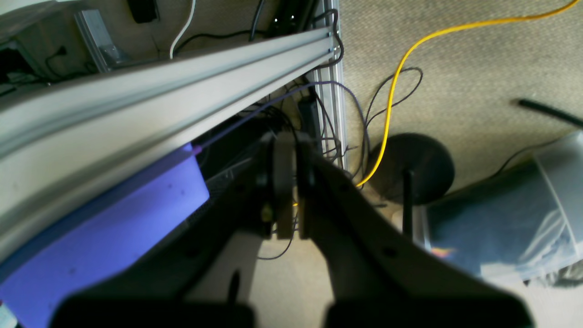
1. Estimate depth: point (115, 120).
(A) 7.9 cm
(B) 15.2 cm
B
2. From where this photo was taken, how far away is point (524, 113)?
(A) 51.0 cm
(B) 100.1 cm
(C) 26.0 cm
A
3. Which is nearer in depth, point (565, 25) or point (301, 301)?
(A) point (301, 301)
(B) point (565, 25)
B
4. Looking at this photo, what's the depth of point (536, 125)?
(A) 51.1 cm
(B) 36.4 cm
A
